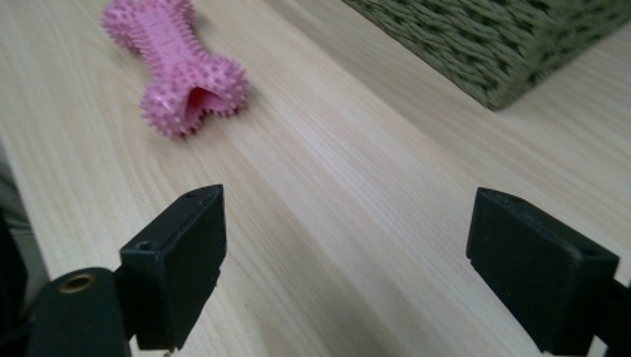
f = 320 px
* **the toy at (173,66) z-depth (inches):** 7.0
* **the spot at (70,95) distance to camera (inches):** 8.1
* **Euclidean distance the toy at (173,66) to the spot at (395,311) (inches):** 6.6
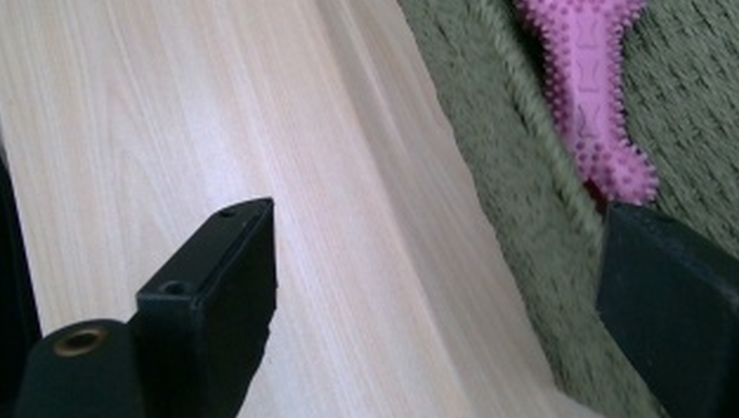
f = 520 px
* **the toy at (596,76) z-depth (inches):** 8.5
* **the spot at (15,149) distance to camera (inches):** 11.7
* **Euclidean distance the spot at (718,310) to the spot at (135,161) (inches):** 11.0
